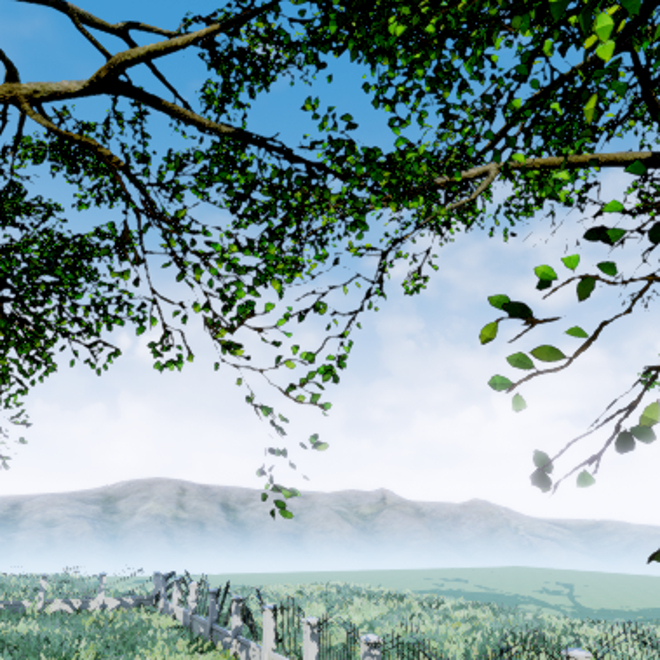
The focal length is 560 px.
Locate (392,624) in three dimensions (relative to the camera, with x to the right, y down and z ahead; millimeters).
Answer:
(3135, 15212, 28932)

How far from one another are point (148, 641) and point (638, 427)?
26.1 metres

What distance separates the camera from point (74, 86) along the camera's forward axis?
8986 mm

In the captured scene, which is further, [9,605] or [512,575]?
[512,575]

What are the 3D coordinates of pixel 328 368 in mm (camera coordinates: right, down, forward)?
(-87, 889, 12960)

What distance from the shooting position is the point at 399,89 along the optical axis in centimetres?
1093

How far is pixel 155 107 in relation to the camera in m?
9.20

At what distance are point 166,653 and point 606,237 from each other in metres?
21.6

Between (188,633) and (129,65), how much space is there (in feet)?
81.3

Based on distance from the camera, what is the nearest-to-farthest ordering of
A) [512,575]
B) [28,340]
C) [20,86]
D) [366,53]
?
[366,53], [20,86], [28,340], [512,575]

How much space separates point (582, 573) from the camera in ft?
247

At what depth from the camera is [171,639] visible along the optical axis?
77.7 feet

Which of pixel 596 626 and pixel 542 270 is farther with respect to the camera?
pixel 596 626

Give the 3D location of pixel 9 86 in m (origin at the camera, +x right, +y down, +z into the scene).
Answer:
(-5.30, -4.01, 8.94)

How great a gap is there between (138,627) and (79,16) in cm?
2576

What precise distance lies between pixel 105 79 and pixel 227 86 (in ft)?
44.6

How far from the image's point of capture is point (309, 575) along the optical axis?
67.6 meters

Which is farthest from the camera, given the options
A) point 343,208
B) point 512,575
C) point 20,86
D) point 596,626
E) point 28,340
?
point 512,575

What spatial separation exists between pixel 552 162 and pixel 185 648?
22.7 meters

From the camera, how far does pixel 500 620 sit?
29601 millimetres

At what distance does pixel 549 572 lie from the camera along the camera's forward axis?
78.2 meters

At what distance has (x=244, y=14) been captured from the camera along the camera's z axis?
8988 millimetres
